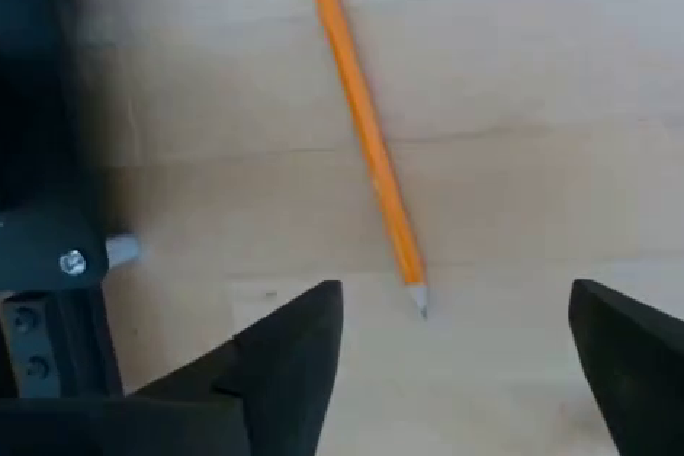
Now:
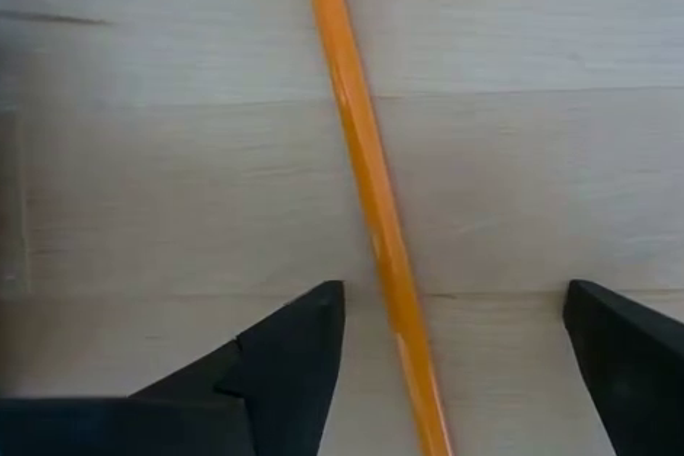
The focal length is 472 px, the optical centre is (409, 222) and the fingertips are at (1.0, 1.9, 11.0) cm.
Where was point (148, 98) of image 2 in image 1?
[202, 21]
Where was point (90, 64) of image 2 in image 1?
[160, 3]
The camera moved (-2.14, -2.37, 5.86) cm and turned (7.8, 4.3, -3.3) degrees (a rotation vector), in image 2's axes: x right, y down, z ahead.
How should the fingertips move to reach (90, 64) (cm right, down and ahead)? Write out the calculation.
In image 1: (160, 3)
Lens distortion: small
With the camera's turn undone = (160, 3) rotated by (-7.8, -4.3, 3.3) degrees = (139, 55)
Disparity in x = 139 − 90 = 49 px
Pixels from centre = 139 − 409 = -270 px
Depth = (focal length × move right − pixels from centre × move ahead) / disparity = (472 × (-2.14) − (-270) × 5.86) / 49 = (-1010.08 − (-1582.2)) / 49 = 572.12 / 49 = 11.7 cm
Right of the camera = (x − centre x) × depth / focal length = (90 − 409) × 11.7 / 472 = -7.9 cm
Down from the camera = (y − centre y) × depth / focal length = (64 − 222) × 11.7 / 472 = -3.9 cm
Offset = (right, down, depth) − fingertips = (-7.9, -3.9, 11.7) − (1.0, 1.9, 11.0) = (-8.9, -5.8, 0.7) cm
Would closing now pinch that exact spot? no
